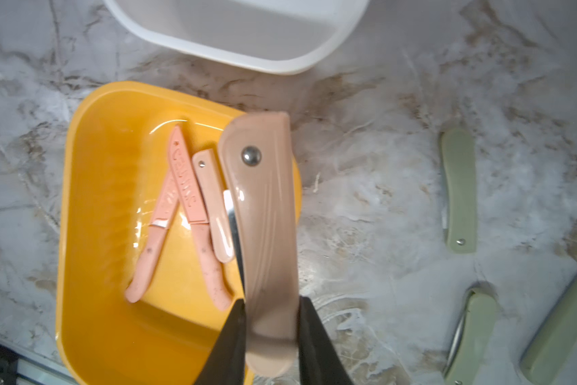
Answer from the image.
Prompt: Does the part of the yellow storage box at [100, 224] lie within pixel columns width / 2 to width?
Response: no

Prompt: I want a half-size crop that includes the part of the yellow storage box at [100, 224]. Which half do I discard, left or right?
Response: right

